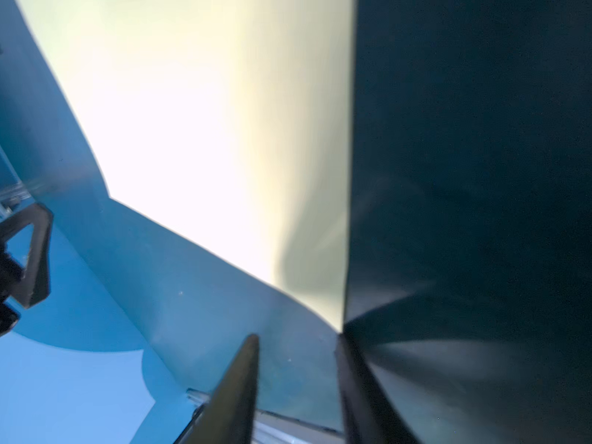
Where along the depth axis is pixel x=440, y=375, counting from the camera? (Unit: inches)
3.0 inches

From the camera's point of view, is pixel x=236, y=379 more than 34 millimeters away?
Yes

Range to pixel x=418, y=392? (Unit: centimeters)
8.6 centimeters

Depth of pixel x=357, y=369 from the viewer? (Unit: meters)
0.078 meters

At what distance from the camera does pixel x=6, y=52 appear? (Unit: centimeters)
16.8 centimeters

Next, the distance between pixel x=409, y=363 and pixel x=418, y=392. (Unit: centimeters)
1.3 centimeters

